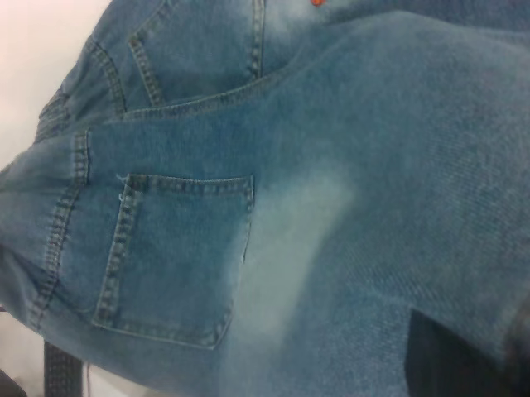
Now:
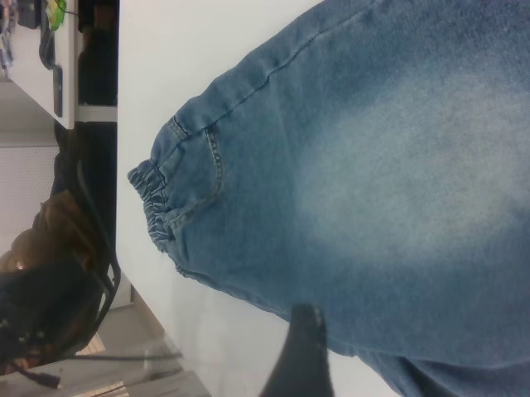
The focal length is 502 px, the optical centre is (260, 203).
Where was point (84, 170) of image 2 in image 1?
out of view
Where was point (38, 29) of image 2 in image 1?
out of view
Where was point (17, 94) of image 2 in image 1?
out of view
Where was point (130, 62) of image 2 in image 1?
out of view
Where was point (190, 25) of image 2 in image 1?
out of view
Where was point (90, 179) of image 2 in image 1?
out of view
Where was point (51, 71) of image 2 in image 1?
out of view
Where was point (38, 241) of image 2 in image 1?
out of view
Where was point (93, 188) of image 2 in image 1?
out of view
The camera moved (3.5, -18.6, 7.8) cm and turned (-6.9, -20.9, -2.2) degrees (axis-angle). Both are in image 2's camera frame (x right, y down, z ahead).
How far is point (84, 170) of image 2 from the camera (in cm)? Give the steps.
Same point in image 1: out of view, so can't triangulate
Depth: about 189.8 cm
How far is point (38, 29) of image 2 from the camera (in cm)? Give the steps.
Same point in image 1: out of view, so can't triangulate
Depth: about 177.8 cm
